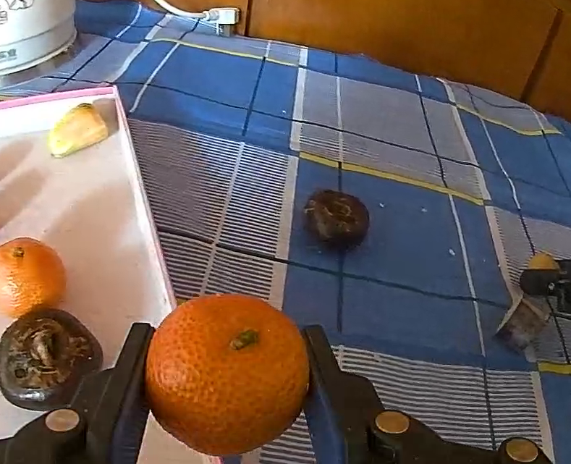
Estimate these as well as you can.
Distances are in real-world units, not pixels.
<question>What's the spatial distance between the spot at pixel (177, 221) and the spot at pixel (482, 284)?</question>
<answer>21.3 centimetres</answer>
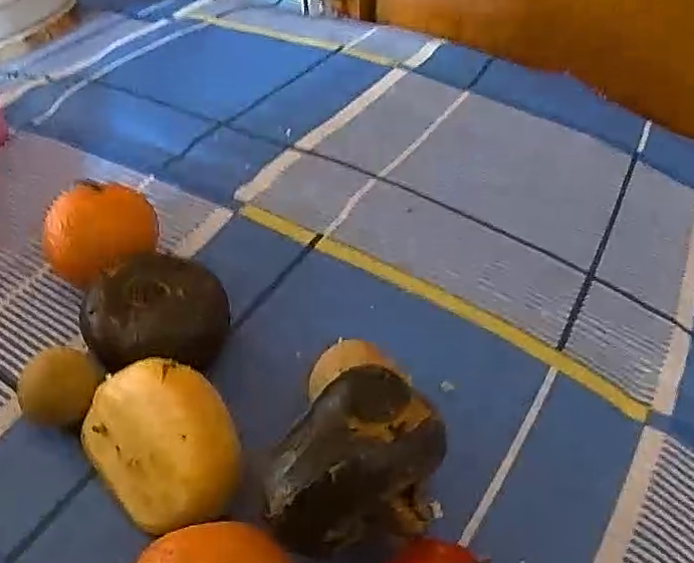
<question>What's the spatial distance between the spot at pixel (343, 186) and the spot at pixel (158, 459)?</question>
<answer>14.9 centimetres</answer>
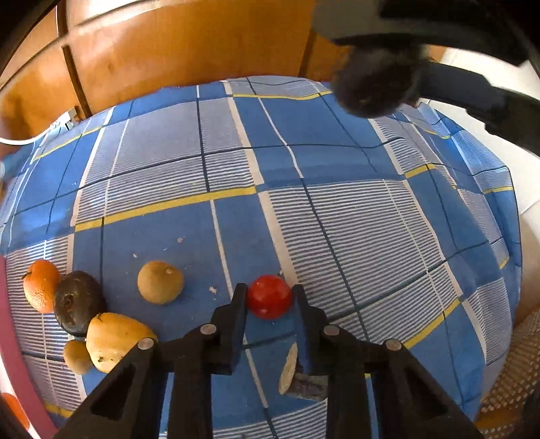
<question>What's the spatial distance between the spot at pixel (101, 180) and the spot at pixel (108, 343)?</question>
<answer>15.1 centimetres</answer>
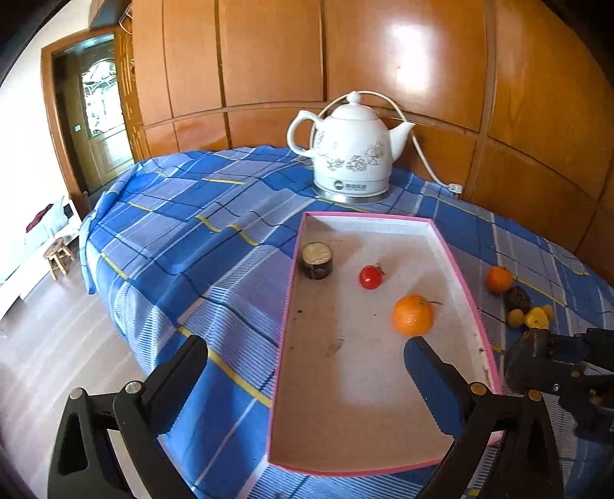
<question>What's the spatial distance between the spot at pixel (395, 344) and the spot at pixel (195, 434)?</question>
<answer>19.9 centimetres</answer>
